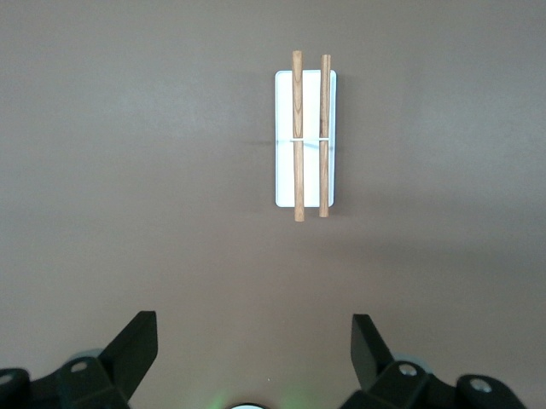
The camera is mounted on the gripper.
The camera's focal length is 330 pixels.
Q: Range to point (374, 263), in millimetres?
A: About 637 millimetres
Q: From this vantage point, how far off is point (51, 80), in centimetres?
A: About 59.9 centimetres
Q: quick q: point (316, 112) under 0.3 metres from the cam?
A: Nope
